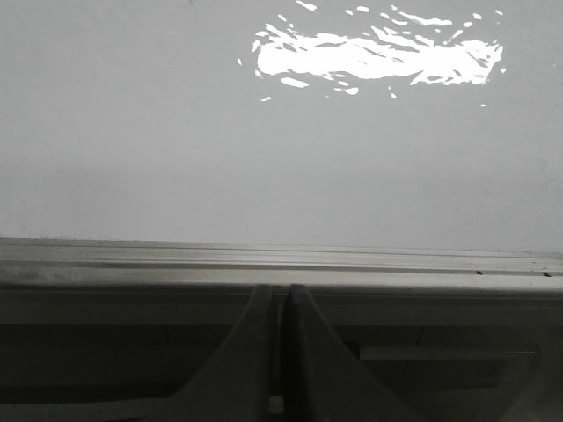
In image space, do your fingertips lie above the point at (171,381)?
Yes.
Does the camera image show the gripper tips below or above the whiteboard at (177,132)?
Below.
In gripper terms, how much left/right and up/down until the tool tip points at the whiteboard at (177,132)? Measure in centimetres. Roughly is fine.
4cm left, then 3cm up.
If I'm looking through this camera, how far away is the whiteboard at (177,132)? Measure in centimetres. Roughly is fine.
19cm.
